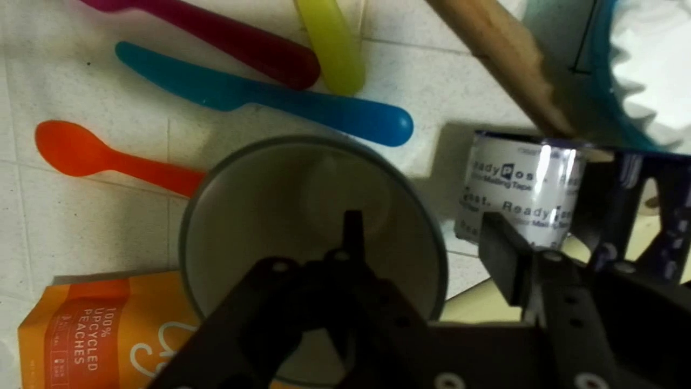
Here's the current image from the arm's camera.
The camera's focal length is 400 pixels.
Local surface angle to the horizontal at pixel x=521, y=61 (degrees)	2°
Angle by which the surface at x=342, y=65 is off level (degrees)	6°
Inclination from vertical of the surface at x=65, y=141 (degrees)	88°
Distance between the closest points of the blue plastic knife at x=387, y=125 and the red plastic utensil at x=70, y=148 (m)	0.040m
